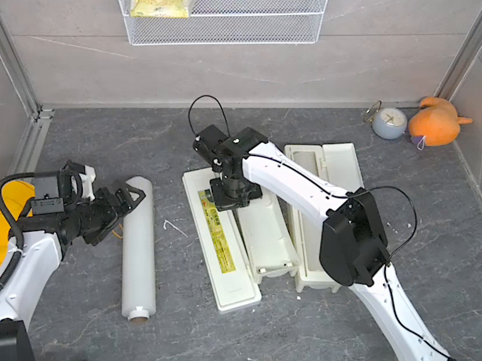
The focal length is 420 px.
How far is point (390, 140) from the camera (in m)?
1.15
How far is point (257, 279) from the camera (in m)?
0.86
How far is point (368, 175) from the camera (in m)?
1.08
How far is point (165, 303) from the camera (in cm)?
87.5
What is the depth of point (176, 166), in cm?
110.2
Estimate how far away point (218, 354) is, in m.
0.81
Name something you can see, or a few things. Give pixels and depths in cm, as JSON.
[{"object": "orange plush toy", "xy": [437, 120], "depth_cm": 109.3}, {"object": "white wire mesh basket", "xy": [183, 4], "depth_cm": 88.4}]
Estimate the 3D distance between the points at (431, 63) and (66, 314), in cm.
109.5
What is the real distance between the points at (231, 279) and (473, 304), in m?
0.50
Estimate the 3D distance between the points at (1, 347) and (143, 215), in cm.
53.7
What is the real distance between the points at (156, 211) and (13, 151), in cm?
48.6
